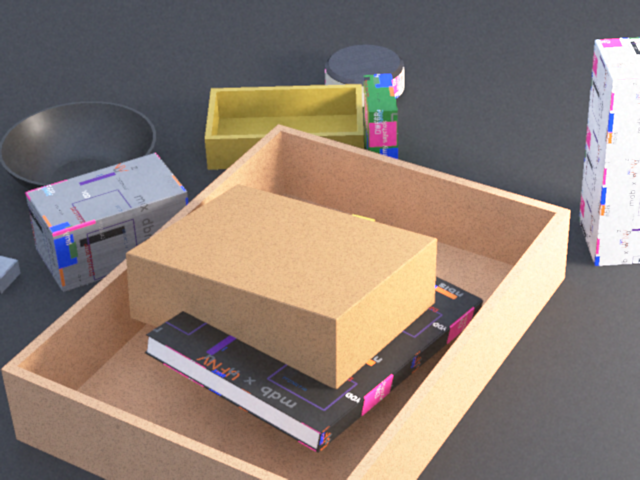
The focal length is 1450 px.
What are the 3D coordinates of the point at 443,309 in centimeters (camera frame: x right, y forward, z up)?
(10.3, 120.4, -5.8)

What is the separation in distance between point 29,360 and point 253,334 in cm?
17.7

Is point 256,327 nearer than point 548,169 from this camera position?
Yes

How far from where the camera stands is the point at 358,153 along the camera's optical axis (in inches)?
52.76

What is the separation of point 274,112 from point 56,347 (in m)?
0.46

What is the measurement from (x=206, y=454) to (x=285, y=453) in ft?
0.37

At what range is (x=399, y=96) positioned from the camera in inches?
61.57

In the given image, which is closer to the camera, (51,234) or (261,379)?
(261,379)

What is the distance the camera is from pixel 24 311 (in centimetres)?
129.0

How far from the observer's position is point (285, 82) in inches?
62.85

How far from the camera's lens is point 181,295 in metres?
1.14

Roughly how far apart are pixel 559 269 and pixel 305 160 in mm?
267

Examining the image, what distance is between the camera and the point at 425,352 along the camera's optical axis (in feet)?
3.80

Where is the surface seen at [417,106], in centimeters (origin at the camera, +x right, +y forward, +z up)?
(10.4, 154.6, 14.3)

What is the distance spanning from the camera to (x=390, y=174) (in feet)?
4.37

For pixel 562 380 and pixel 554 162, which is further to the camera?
pixel 554 162

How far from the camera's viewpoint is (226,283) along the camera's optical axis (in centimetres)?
111.3
